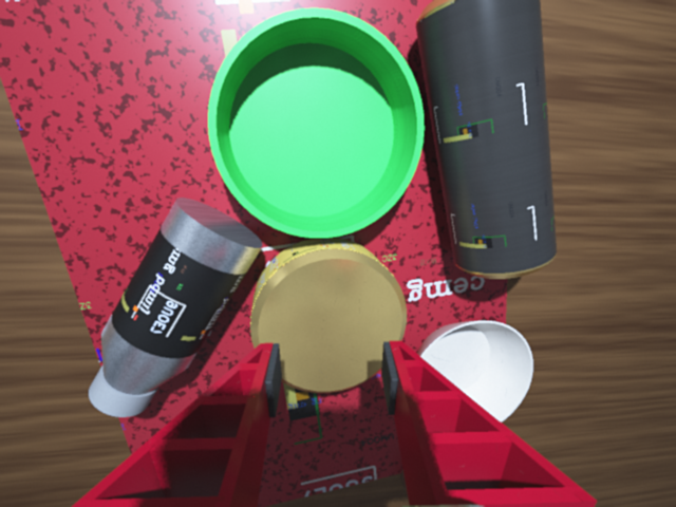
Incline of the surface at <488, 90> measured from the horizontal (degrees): 27 degrees
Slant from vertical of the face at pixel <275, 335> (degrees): 90 degrees
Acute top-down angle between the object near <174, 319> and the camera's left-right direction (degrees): 57 degrees
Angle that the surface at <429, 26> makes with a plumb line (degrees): 13 degrees
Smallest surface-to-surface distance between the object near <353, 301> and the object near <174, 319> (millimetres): 10 mm
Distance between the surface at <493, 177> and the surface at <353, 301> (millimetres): 90 mm
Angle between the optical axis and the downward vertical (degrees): 19 degrees
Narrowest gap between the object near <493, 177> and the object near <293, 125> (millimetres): 8 mm
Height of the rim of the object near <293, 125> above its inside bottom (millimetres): 28 mm
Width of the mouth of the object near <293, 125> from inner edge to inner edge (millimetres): 93 mm
